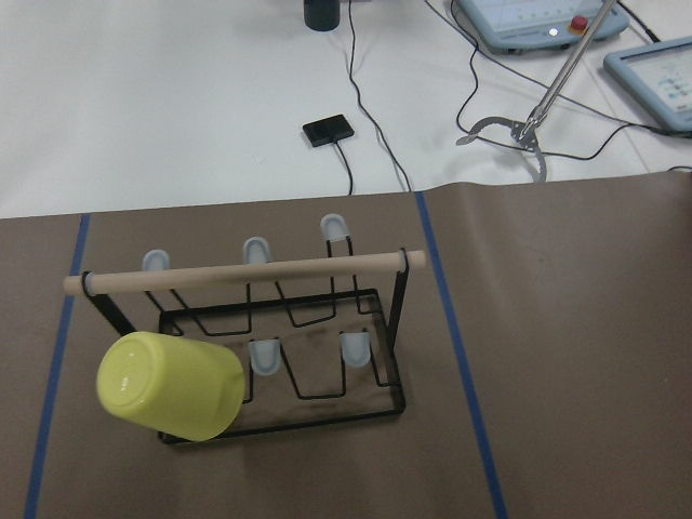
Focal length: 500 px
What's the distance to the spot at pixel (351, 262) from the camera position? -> 35.8 centimetres
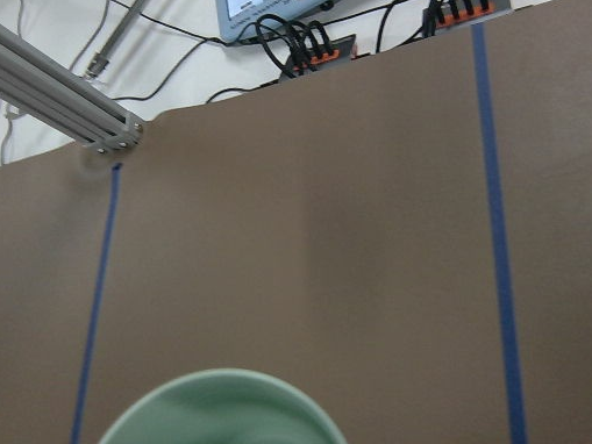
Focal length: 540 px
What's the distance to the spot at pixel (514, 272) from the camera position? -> 38.0 centimetres
